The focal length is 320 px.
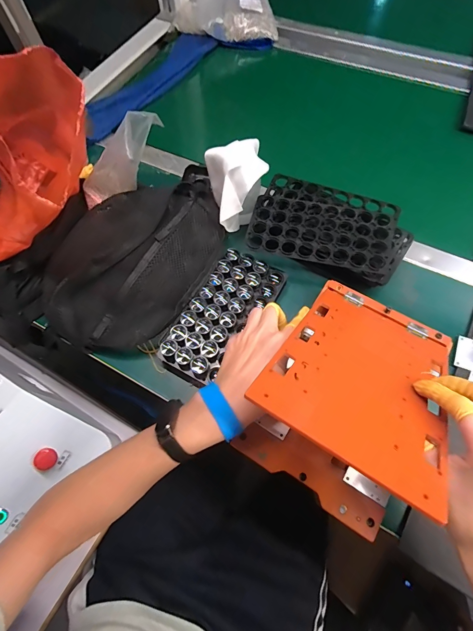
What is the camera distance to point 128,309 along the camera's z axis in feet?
1.522

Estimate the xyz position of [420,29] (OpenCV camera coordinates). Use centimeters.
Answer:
(58.6, -91.0, 103.2)

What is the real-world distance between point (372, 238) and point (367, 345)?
16.8cm

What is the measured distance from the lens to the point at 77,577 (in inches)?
21.09

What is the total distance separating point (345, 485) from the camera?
13.56 inches

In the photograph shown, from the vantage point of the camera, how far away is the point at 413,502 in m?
0.228

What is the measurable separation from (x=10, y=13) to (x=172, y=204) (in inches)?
13.74

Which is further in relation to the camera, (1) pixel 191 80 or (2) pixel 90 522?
(1) pixel 191 80

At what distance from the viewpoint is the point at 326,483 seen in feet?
1.138

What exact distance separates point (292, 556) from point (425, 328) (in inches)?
16.51

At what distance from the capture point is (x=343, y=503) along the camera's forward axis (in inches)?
13.36

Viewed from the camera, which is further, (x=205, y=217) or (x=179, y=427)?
(x=205, y=217)

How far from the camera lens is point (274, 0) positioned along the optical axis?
0.969 m

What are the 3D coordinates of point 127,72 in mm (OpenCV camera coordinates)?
(-255, -568, 759)

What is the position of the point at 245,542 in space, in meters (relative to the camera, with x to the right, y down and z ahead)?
(0.015, 0.380, 0.544)

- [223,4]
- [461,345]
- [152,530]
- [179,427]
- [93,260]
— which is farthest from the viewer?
[223,4]

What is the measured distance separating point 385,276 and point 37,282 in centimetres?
50.6

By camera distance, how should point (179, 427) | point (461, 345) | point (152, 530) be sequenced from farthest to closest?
point (152, 530) > point (461, 345) > point (179, 427)

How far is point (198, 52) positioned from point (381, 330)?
77.1cm

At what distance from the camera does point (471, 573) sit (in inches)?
9.94

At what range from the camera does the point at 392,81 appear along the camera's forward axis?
0.690m

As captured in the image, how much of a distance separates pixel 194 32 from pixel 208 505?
1049 millimetres

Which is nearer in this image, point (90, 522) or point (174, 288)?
point (90, 522)
